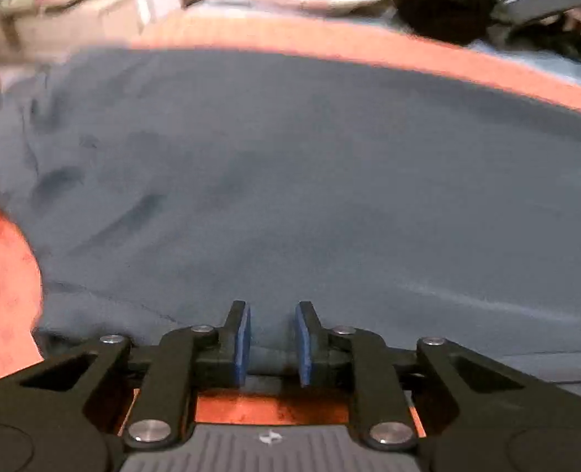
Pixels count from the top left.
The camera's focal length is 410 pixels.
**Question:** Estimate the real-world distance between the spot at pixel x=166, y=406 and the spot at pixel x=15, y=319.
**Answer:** 7.2 inches

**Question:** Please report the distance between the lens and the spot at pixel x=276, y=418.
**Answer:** 6.1 inches

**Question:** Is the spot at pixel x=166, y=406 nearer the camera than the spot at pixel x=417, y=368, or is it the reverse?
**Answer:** the spot at pixel x=166, y=406

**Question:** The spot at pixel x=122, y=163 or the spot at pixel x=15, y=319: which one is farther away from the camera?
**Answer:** the spot at pixel x=122, y=163

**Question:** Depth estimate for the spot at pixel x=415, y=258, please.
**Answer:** 7.7 inches

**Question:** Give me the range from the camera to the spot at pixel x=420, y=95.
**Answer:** 11.0 inches

